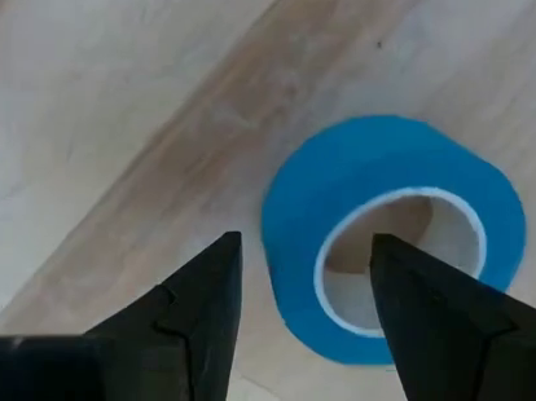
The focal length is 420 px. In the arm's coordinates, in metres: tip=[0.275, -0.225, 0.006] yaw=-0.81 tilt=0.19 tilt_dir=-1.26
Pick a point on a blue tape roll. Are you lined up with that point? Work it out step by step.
Blue tape roll: at (378, 155)
Spot straight below the gripper: (303, 245)
Offset right in the image ≈ 0.016 m
Offset up in the image ≈ 0.026 m
Image right, in the arm's axes = (cos(yaw), sin(yaw)) = (cos(-0.81), sin(-0.81)) = (0.689, -0.724)
Image up, in the arm's axes = (-sin(yaw), cos(yaw)) = (0.724, 0.689)
Move = offset right × image right + offset up × image up = 0.016 × (0.689, -0.724) + 0.026 × (0.724, 0.689) = (0.030, 0.006) m
Goal = tip + move = (0.275, -0.225) + (0.030, 0.006) = (0.305, -0.219) m
Distance to move = √(0.030² + 0.006²) = 0.031 m
Lined up (within 0.02 m)? 0.031 ≥ 0.02, so no
